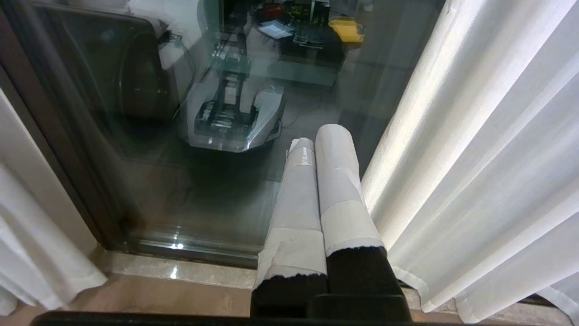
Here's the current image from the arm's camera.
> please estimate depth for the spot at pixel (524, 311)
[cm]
105.5
